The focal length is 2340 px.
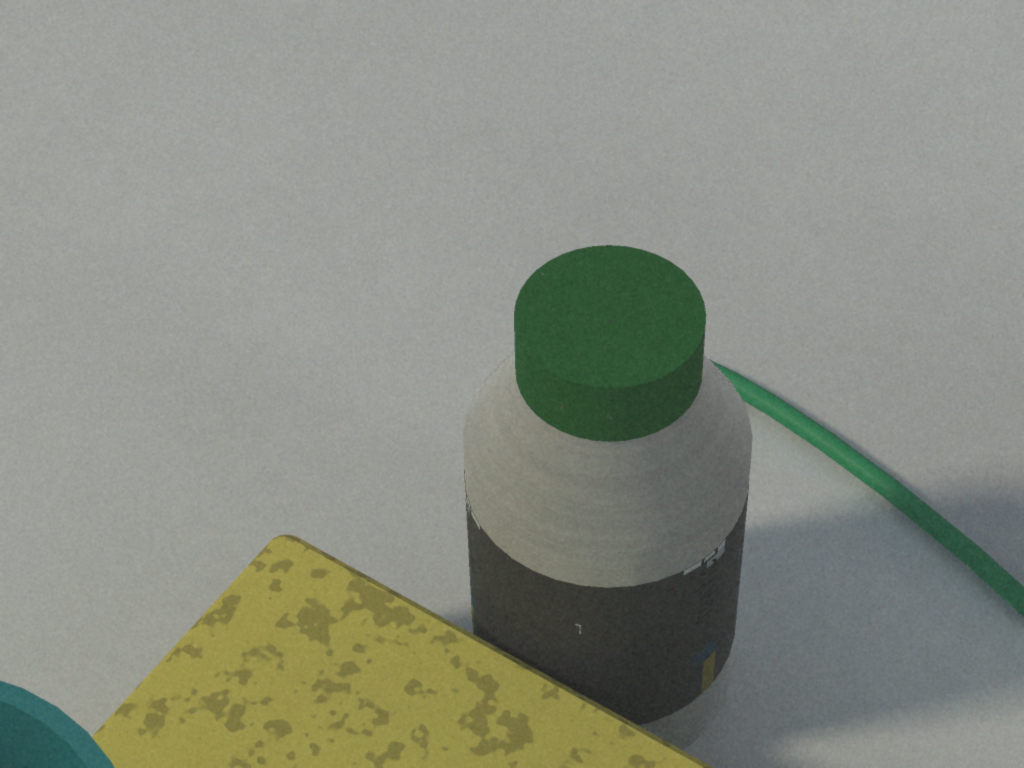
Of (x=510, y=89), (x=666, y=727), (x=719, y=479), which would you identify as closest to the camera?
(x=719, y=479)

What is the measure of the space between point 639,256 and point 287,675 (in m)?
0.093

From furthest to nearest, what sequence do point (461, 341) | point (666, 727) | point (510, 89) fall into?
point (510, 89) > point (461, 341) > point (666, 727)

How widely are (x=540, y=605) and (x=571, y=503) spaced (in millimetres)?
26

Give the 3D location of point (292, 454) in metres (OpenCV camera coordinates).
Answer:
(-0.044, 0.014, 0.472)

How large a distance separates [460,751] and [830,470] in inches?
4.64

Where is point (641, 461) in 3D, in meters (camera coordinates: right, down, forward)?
(0.020, 0.012, 0.367)

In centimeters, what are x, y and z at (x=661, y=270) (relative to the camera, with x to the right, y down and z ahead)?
(2.4, -1.8, 37.0)

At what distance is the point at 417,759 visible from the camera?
15.09 inches

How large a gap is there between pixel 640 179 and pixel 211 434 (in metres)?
0.115

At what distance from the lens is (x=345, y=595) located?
40.5 centimetres

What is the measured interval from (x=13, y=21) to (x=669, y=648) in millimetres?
256

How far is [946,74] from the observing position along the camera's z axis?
542 mm

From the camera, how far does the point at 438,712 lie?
0.389m

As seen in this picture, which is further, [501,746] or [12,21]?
[12,21]

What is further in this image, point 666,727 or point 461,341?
point 461,341

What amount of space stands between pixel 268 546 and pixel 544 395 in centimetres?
7.5

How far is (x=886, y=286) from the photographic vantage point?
1.637 feet

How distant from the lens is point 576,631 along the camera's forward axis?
0.389m

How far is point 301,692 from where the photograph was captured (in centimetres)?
39.2

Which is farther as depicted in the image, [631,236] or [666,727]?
[631,236]

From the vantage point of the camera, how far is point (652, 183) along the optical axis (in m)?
0.520

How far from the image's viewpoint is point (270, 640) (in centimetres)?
39.9
